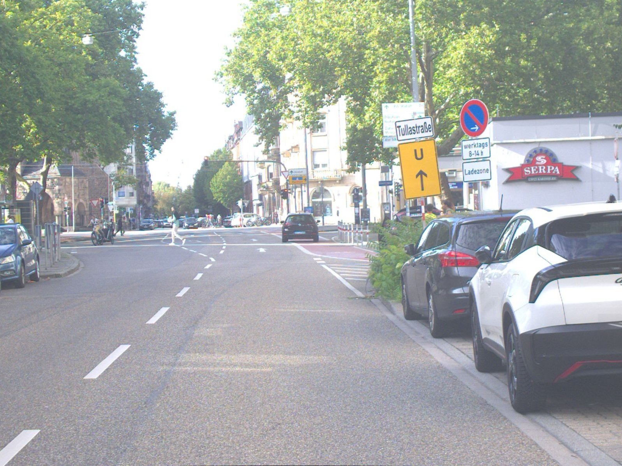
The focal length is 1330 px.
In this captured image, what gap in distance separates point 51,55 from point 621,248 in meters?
69.7

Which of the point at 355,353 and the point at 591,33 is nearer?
the point at 355,353

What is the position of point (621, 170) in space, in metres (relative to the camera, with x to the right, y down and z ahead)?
(10.94, -2.19, 47.15)

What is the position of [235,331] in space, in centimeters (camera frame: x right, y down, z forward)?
(-99, 129, 1742)

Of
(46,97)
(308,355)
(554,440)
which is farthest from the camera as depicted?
(46,97)

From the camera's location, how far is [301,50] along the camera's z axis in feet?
178

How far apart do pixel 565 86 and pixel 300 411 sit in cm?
4800

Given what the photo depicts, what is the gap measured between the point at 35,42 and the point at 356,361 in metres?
65.1

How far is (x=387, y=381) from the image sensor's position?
40.7 feet

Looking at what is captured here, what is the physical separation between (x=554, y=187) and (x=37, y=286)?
2315cm

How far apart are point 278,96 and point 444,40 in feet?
61.4

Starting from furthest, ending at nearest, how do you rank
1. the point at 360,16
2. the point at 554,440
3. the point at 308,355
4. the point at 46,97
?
1. the point at 46,97
2. the point at 360,16
3. the point at 308,355
4. the point at 554,440

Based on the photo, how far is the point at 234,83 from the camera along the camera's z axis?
219 ft

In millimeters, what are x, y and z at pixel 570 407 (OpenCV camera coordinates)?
(1873, 1251, 9660)

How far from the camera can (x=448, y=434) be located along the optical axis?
9.30 m

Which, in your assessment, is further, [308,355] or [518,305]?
[308,355]

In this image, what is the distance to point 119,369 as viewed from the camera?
43.1 feet

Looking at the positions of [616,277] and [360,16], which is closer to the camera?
[616,277]

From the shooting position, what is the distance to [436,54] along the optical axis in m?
62.2

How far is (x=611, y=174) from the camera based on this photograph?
4721 cm

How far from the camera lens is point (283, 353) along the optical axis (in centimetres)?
1477

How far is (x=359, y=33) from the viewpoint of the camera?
194 feet

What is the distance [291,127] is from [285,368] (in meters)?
55.2
